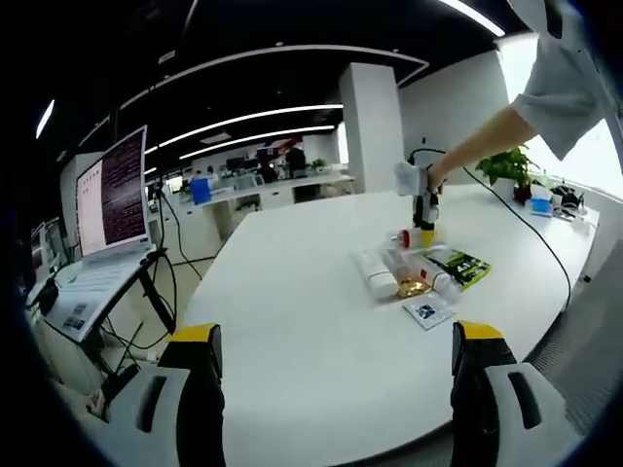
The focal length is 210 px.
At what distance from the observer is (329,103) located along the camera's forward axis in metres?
3.933

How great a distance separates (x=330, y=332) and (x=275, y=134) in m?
5.345

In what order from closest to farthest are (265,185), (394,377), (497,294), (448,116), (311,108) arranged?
1. (394,377)
2. (497,294)
3. (448,116)
4. (265,185)
5. (311,108)

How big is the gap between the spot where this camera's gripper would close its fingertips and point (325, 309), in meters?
0.192

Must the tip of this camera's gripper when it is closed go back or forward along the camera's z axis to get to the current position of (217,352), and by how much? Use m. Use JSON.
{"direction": "back", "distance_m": 0.043}

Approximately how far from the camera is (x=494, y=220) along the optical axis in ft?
1.863

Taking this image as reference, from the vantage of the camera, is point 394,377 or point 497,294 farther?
point 497,294

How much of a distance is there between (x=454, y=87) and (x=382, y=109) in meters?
1.164

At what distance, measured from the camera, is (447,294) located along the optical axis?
278mm

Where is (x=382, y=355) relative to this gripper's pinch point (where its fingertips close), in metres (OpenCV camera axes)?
(0.063, 0.087, 0.088)

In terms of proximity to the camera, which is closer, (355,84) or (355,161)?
(355,84)

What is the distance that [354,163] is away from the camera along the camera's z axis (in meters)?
2.914

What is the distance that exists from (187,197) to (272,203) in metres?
1.688

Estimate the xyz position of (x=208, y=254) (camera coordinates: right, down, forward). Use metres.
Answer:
(-1.585, 0.193, 2.327)

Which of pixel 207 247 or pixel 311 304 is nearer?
pixel 311 304

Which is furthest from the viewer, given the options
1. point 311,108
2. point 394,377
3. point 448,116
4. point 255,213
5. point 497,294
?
point 311,108

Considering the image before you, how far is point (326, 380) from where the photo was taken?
188 mm

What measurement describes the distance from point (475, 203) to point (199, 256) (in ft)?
9.416

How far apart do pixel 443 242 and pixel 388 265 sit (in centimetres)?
20.3

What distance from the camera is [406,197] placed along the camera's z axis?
1.037 m

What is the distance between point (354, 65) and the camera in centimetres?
208.6

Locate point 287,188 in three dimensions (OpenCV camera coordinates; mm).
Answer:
(-508, -597, 2317)

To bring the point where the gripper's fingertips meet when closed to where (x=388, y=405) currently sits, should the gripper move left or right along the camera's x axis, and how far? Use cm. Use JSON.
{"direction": "right", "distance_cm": 5.9}

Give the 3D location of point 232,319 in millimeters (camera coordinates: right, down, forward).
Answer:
(-165, 133, 295)

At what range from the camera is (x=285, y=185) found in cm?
256.2

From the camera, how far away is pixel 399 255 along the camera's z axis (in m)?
0.381

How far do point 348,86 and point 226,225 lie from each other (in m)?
2.768
